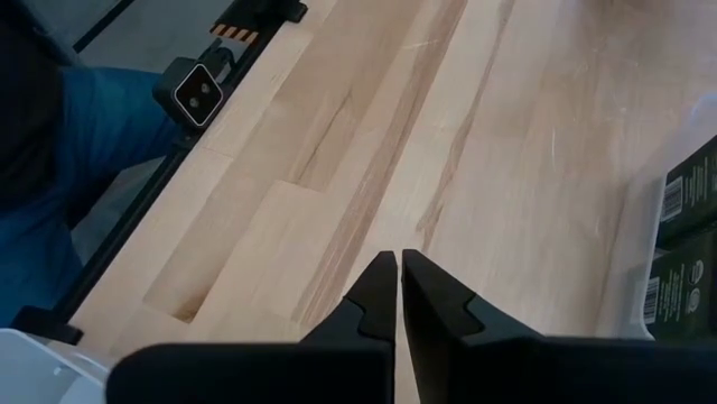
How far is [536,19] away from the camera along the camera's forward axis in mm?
371

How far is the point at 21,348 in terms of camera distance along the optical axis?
0.204 metres

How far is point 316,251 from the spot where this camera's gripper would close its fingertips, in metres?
0.175

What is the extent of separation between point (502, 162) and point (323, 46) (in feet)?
0.719

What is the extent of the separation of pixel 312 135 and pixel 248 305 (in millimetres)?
156

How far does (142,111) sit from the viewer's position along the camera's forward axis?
679 mm

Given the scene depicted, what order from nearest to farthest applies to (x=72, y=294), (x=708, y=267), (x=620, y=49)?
(x=708, y=267)
(x=72, y=294)
(x=620, y=49)

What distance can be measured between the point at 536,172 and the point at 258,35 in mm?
319

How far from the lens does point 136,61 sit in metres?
1.606

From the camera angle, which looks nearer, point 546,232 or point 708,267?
point 708,267

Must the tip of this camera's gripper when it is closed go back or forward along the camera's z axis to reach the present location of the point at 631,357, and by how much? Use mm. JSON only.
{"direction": "back", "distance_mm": 74}

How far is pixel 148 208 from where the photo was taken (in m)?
0.310

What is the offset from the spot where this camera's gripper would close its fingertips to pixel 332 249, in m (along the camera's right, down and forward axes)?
(-0.031, 0.017, 0.169)

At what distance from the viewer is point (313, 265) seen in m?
0.273

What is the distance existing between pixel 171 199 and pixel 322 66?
0.191 m

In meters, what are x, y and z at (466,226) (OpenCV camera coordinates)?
(0.082, 0.018, 0.277)

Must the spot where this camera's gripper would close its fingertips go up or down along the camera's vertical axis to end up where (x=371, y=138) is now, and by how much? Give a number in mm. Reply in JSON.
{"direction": "up", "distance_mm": 76}

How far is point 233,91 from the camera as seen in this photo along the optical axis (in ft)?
1.183

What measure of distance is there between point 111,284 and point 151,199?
2.98 inches

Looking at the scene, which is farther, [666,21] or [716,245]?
[666,21]

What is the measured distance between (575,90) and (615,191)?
0.105 metres

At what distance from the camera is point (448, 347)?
0.061 meters

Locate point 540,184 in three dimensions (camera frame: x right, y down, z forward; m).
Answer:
(0.144, -0.015, 0.287)

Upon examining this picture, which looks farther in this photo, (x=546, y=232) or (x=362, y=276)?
(x=546, y=232)

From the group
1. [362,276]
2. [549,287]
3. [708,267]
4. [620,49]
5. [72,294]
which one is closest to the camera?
[362,276]

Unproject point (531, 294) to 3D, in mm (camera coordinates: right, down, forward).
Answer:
(120, 63, 250)

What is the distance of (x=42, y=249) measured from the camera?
21.33 inches
